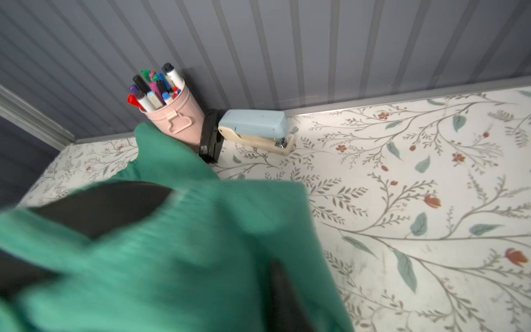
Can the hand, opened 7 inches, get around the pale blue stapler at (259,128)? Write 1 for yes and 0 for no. 1
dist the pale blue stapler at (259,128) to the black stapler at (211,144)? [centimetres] approx. 10.2 centimetres
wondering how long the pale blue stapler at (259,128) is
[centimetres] approx. 14.1 centimetres
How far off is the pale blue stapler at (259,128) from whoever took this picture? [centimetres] approx. 30.8 centimetres
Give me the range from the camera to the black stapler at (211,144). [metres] approx. 0.352 metres
